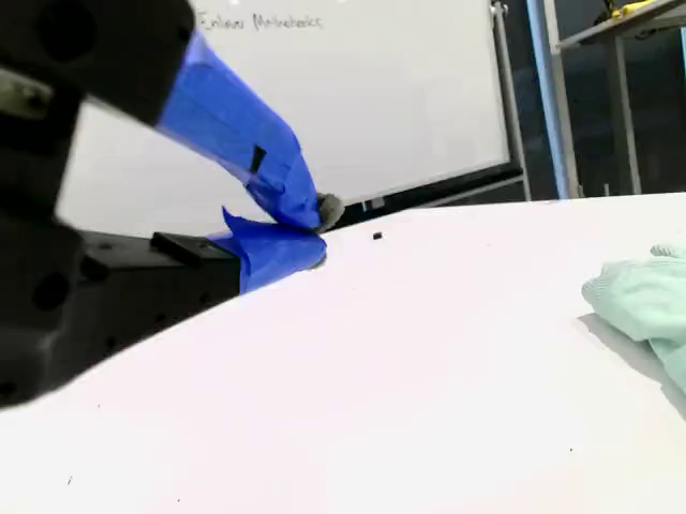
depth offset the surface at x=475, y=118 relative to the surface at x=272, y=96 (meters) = 0.3
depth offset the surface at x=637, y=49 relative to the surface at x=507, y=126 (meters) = 0.3
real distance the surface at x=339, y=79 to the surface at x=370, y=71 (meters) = 0.1
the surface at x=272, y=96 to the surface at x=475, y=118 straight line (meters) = 0.7
